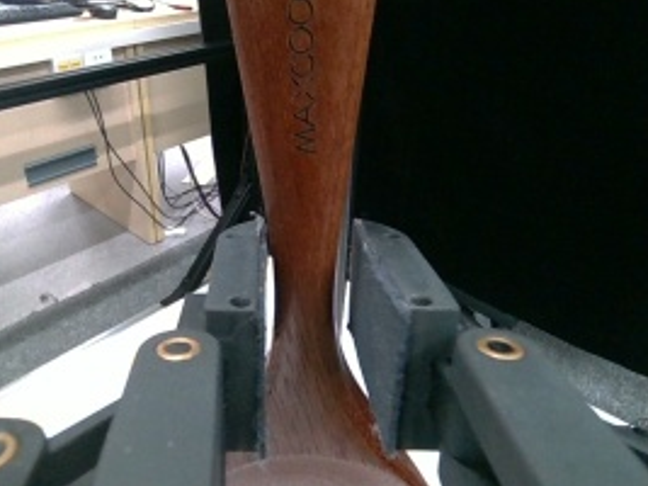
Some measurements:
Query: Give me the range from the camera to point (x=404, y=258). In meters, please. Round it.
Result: About 0.09 meters.
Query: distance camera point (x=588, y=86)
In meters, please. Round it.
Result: About 0.75 meters.
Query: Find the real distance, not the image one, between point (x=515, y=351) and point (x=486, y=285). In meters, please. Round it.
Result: About 0.95 meters.
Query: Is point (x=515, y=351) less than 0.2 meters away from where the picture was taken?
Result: Yes.
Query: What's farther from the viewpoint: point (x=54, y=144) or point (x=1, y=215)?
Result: Point (x=1, y=215).
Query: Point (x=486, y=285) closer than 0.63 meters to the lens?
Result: No.
